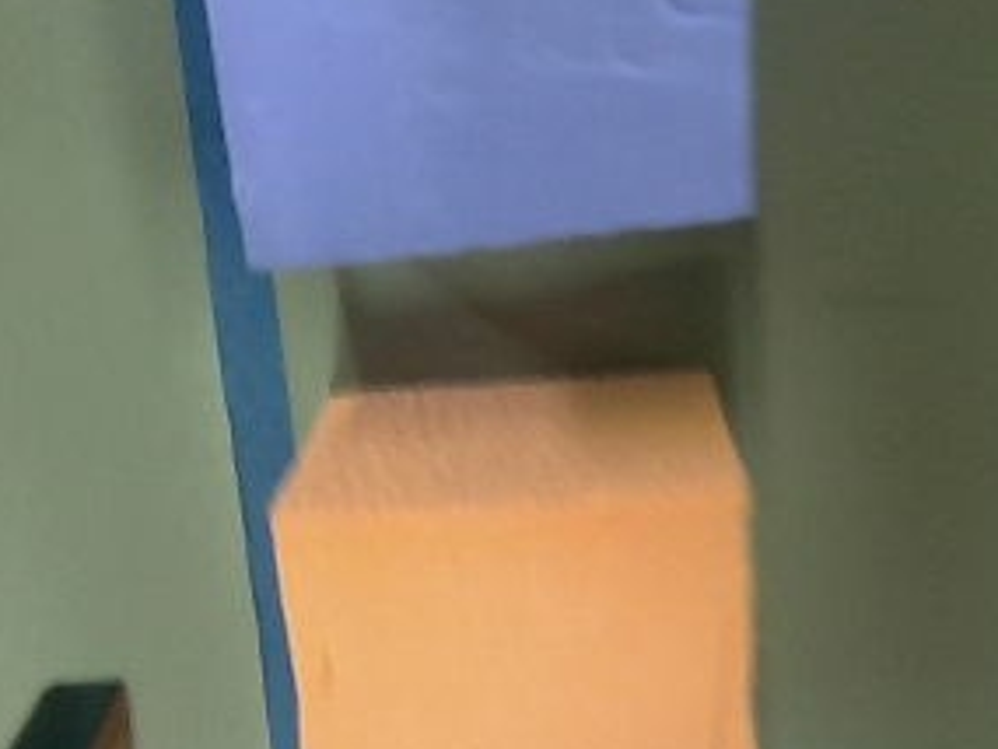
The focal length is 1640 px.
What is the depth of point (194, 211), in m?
0.25
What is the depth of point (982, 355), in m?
0.25
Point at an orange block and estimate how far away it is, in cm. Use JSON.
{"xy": [516, 561], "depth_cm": 19.9}
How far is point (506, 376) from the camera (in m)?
0.25
